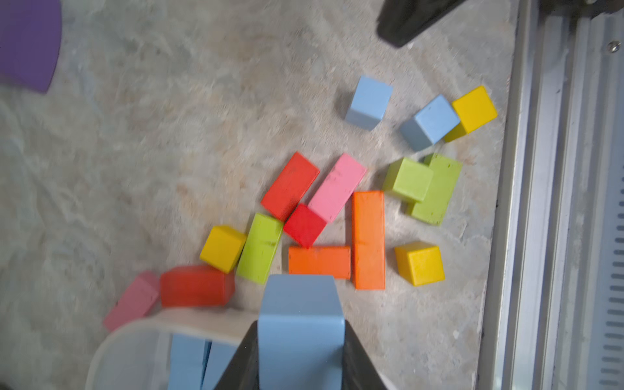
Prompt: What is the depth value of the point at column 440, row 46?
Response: 21.7 centimeters

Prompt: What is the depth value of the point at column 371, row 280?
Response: 20.6 centimeters

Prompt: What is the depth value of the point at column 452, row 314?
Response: 22.0 centimeters

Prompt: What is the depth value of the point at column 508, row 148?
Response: 21.5 centimeters

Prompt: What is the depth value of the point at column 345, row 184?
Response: 20.4 centimeters

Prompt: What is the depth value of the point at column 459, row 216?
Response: 21.9 centimeters

